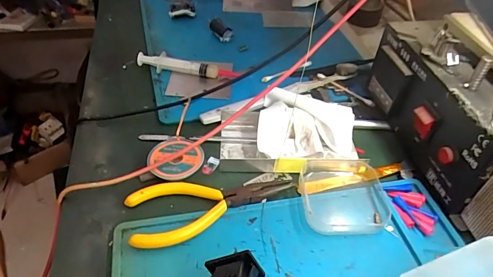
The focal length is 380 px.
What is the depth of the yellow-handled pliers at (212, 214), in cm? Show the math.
Edges: (128, 243), (294, 183)
True size parallel to the image plane: about 13.7 cm
Size in pixels = sqrt((294 - 128)^2 + (243 - 183)^2) = 177 px
Depth = focal length * true size / size in pixels = 380 * 13.7 / 177 = 29.4 cm
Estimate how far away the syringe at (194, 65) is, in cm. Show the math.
Edges: (136, 62), (238, 73)
True size parallel to the image plane: about 11.4 cm
Size in pixels = sqrt((238 - 136)^2 + (73 - 62)^2) = 103 px
Depth = focal length * true size / size in pixels = 380 * 11.4 / 103 = 42.1 cm
